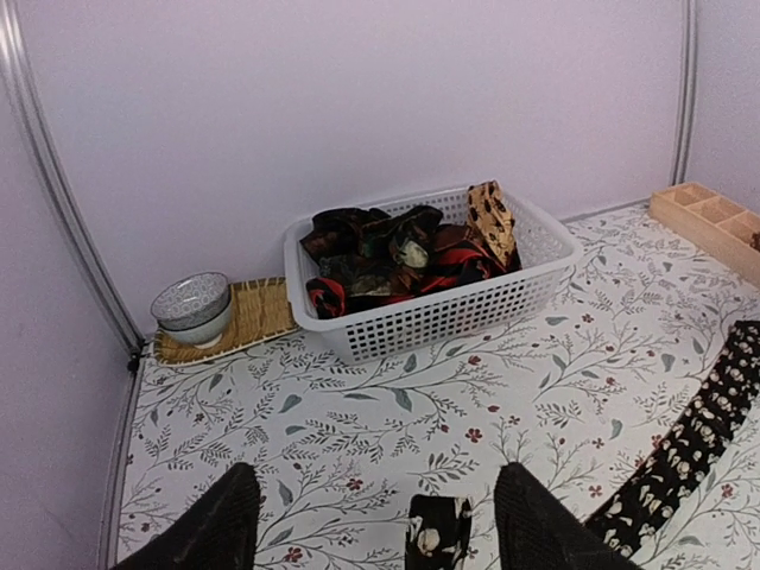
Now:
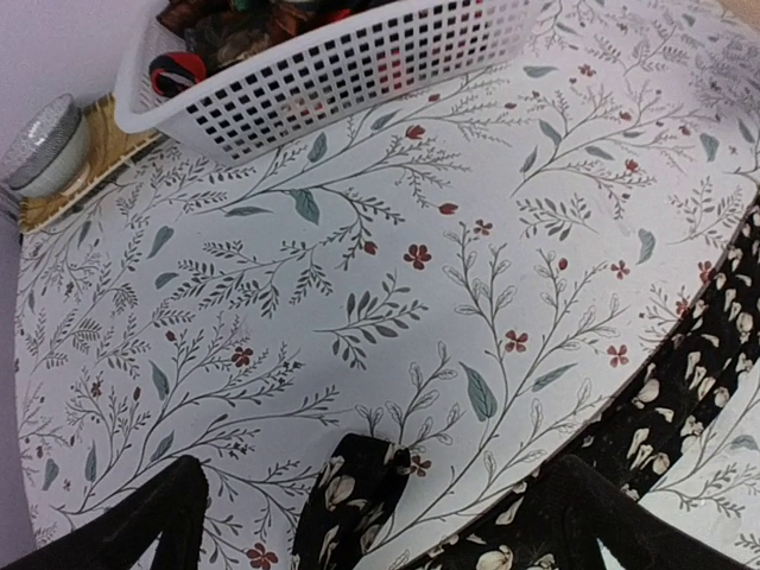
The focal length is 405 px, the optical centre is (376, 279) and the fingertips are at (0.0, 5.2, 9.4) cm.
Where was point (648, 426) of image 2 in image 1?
[616, 528]
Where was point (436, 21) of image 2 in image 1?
[496, 293]
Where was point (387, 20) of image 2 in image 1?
[470, 293]
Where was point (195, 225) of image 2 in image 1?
[319, 398]
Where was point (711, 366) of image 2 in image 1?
[658, 493]
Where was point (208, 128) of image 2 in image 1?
[351, 338]
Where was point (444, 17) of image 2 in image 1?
[501, 290]
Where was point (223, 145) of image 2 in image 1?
[354, 350]
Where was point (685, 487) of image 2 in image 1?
[647, 567]
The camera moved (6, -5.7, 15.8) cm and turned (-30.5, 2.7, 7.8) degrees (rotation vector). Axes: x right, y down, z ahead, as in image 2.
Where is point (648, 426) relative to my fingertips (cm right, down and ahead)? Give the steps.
Same point in image 1: (616, 528)
Lens distortion: too large to triangulate
Estimated depth ≈ 17.3 cm
Right of the camera ≈ 14.6 cm
Down from the camera ≈ 7.9 cm
Offset = (right, down, depth) - fingertips = (14.6, 7.9, 17.3) - (0.0, 5.2, 9.4) = (14.6, 2.7, 7.9) cm
Between the fingers? no
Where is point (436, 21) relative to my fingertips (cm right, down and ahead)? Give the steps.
Same point in image 1: (496, 293)
Lens distortion: too large to triangulate
Estimated depth ≈ 23.2 cm
Right of the camera ≈ 4.0 cm
Down from the camera ≈ -17.2 cm
Offset = (right, down, depth) - fingertips = (4.0, -17.2, 23.2) - (0.0, 5.2, 9.4) = (4.0, -22.4, 13.8) cm
Between the fingers? no
